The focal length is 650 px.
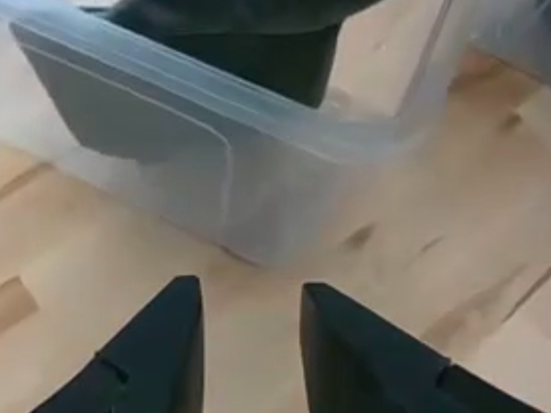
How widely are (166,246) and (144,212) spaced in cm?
2.3

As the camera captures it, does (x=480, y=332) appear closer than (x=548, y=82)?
Yes

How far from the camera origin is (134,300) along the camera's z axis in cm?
32.5

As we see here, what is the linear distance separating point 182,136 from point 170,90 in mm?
34

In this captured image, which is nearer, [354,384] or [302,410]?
[354,384]

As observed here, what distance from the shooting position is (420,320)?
352mm

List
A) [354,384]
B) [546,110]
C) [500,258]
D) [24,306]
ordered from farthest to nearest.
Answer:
[546,110] → [500,258] → [24,306] → [354,384]

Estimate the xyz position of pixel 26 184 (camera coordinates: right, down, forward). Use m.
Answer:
(-0.137, -0.012, 0.343)

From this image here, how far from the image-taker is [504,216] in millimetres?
397

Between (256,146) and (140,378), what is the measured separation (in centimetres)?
18.9

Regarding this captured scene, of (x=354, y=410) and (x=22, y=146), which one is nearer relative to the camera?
(x=354, y=410)

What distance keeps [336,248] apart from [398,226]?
0.041 meters

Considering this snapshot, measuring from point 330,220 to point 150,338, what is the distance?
29.4 centimetres

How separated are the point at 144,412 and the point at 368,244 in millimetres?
313

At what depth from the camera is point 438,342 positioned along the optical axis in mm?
348

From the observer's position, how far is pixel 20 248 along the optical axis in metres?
0.325

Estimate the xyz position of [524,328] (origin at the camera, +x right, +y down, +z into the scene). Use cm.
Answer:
(13.1, 6.5, 36.2)

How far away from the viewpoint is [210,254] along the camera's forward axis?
1.134 feet

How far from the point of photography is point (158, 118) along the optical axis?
26.4 centimetres

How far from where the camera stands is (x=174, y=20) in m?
0.241

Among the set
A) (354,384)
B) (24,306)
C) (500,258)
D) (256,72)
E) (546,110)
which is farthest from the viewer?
(546,110)

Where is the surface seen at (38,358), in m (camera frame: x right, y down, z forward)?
(-0.114, 0.073, 0.301)

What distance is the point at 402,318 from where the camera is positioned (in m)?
0.351
